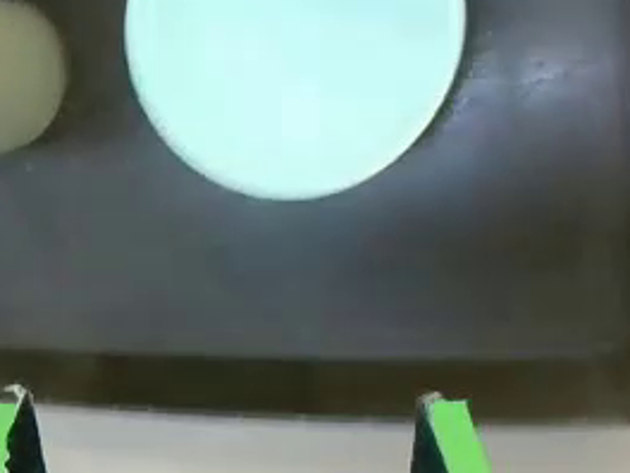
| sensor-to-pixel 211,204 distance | 35.5 centimetres |
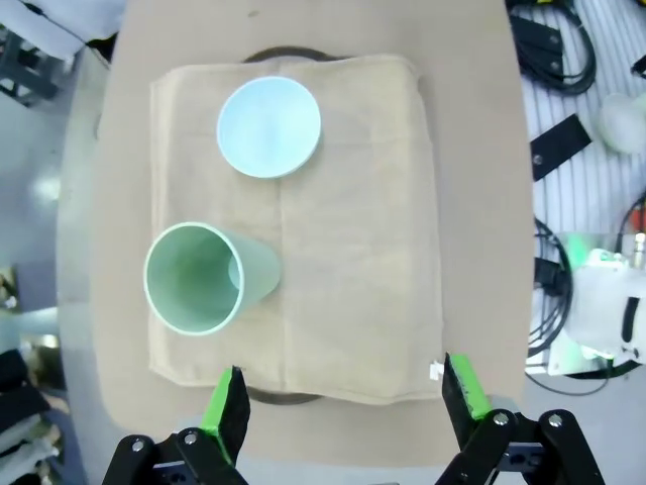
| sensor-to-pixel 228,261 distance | 41.8 centimetres |
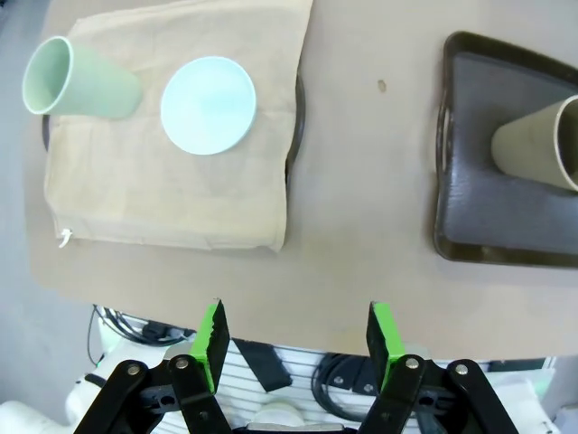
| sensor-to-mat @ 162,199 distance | 41.3 centimetres |
